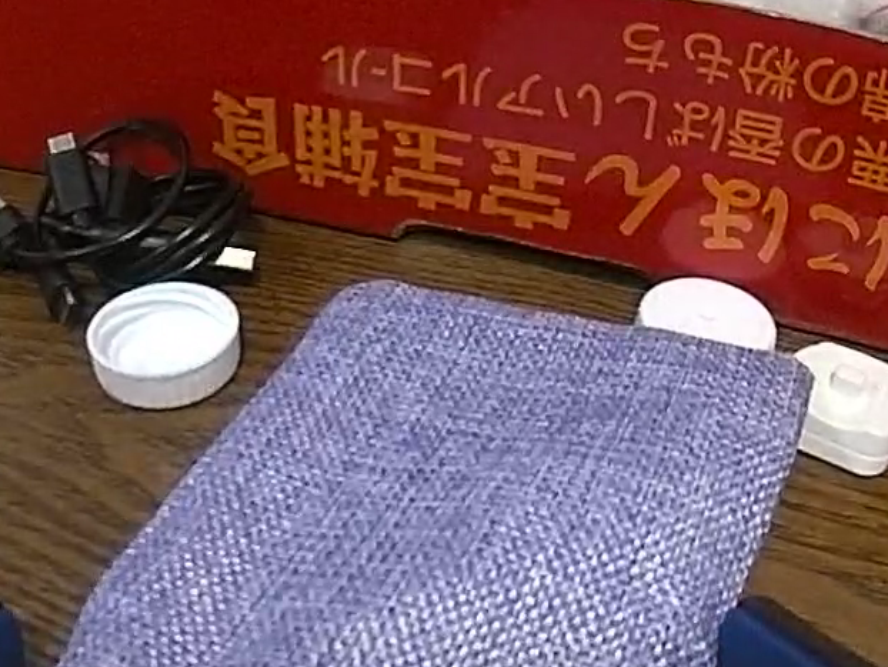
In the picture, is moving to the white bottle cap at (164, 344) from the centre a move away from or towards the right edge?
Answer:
Away from
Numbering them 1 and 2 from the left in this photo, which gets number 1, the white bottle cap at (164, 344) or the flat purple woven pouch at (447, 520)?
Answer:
The white bottle cap
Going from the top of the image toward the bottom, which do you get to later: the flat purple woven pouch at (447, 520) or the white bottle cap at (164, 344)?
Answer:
The flat purple woven pouch
